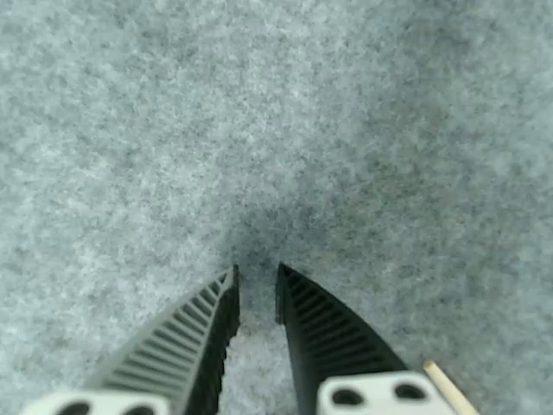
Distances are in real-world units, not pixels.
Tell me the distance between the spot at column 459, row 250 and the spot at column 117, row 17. 11.9 centimetres.
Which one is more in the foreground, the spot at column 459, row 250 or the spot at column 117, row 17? The spot at column 117, row 17.
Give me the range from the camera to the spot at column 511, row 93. 11.7 centimetres.
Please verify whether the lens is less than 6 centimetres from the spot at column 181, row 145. No.
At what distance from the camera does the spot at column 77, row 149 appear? 10.7 centimetres.
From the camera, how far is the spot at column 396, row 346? 12.7 centimetres.
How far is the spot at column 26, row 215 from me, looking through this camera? 10.9 centimetres.
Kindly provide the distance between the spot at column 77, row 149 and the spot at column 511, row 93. 12.5 centimetres.
